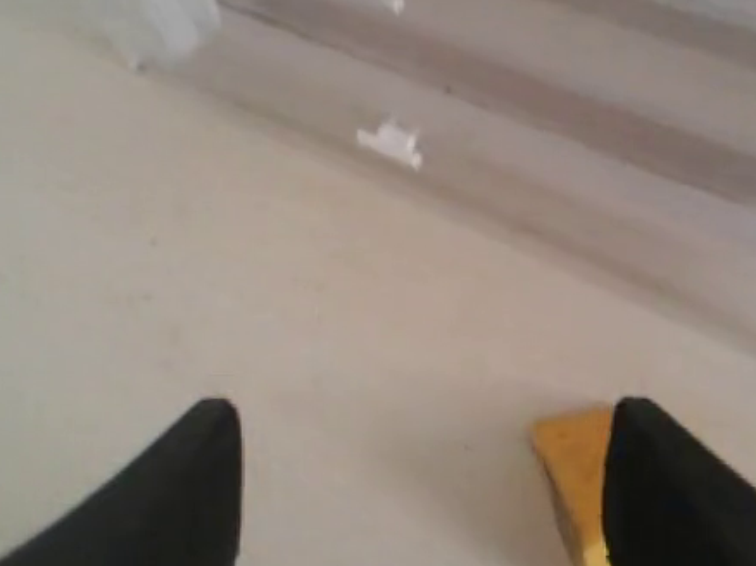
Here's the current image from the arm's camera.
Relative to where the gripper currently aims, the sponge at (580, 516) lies 4.6 centimeters to the right and 9.8 centimeters down.
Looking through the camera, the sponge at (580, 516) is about 25.5 centimeters away.
